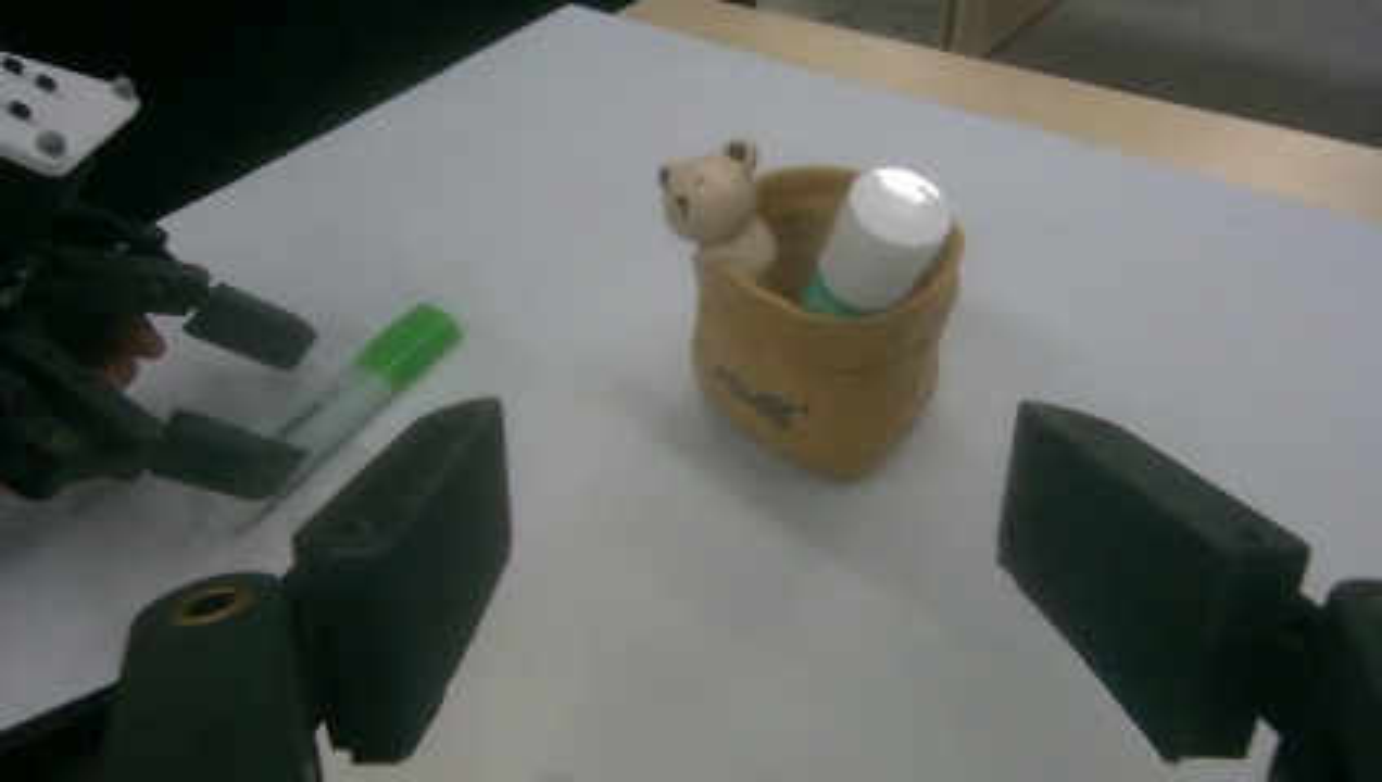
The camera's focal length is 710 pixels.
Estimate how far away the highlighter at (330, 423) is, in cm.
27.3
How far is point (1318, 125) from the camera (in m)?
1.49
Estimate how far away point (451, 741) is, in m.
0.20
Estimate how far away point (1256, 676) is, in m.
0.07
